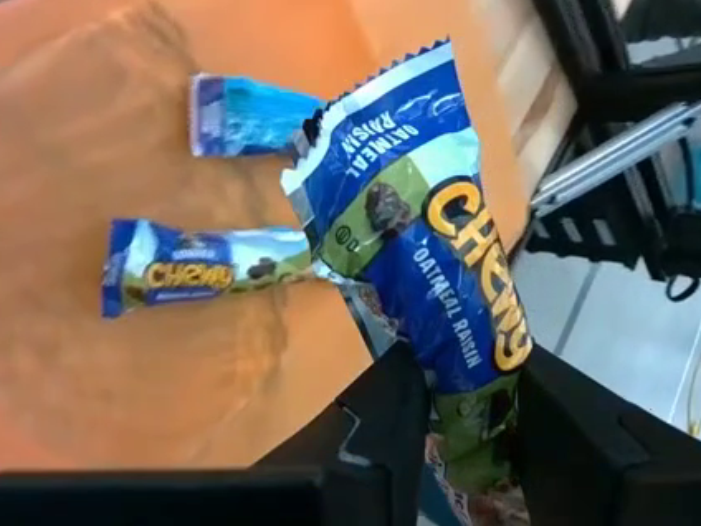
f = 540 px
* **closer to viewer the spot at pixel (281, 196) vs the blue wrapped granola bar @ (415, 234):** The blue wrapped granola bar @ (415, 234).
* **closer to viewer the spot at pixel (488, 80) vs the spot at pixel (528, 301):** The spot at pixel (488, 80).
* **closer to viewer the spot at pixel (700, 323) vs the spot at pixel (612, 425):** The spot at pixel (612, 425).
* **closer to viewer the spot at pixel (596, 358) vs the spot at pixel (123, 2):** The spot at pixel (123, 2).
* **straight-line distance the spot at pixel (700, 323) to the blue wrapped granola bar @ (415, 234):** 377.9 cm.
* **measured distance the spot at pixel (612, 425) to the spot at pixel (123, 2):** 22.5 cm.
